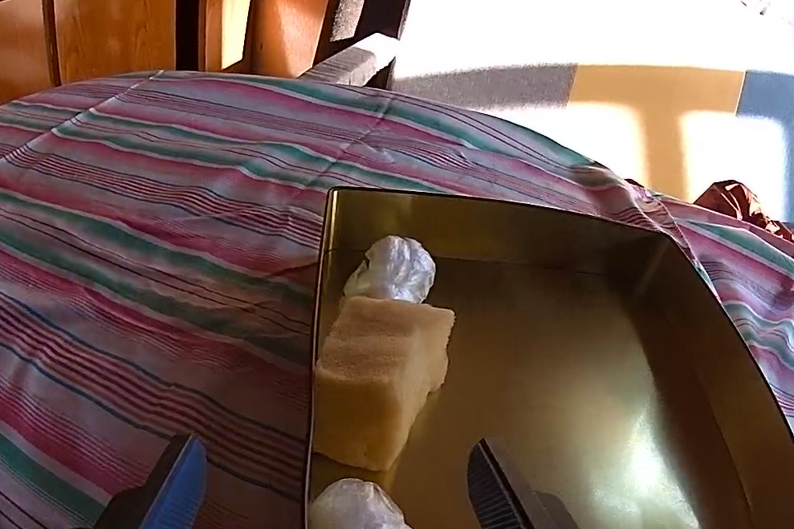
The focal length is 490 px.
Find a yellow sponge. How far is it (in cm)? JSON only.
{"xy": [380, 365], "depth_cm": 20.4}
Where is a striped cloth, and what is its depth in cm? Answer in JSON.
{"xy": [86, 274], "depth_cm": 30.9}
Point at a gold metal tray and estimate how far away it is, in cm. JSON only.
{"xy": [594, 354], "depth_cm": 29.6}
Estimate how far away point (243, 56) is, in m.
1.275
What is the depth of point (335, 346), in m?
0.216
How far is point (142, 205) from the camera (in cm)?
37.4
